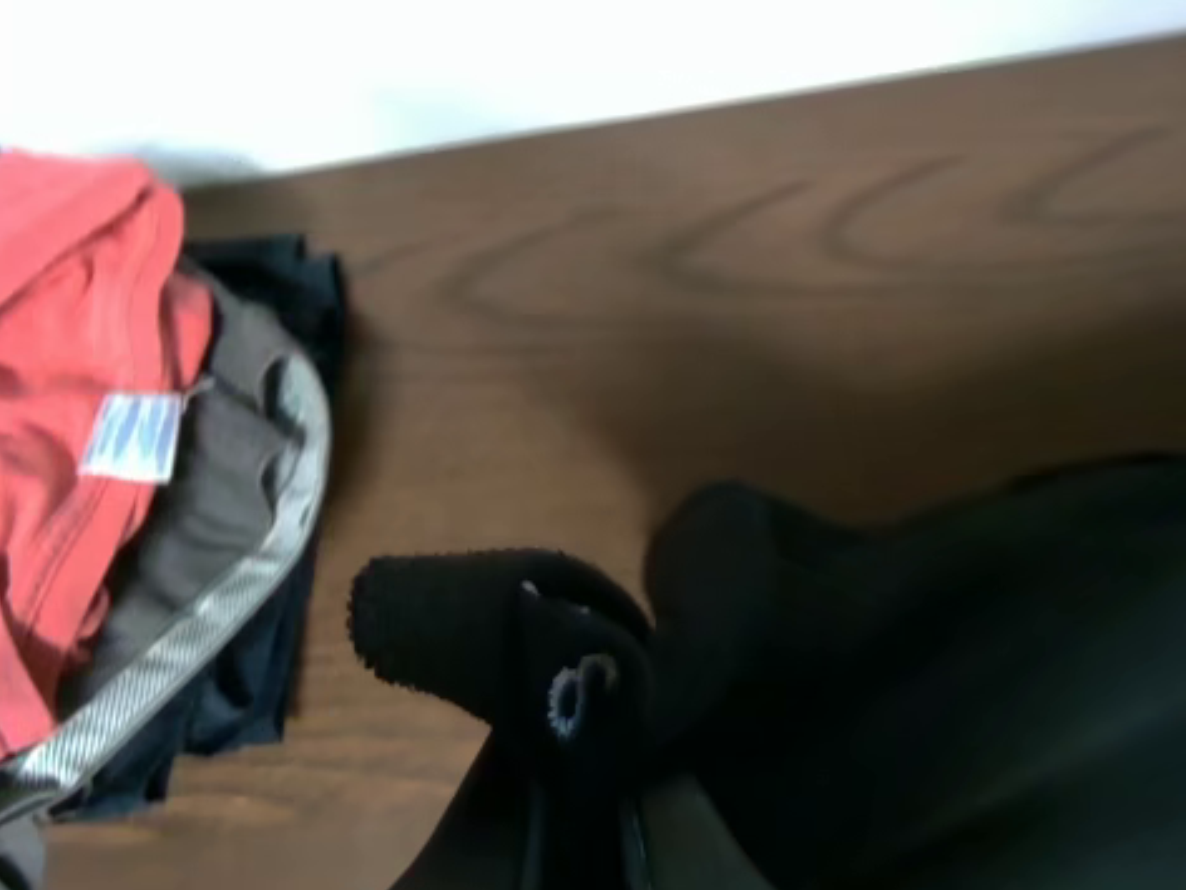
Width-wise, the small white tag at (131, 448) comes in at 3 cm.
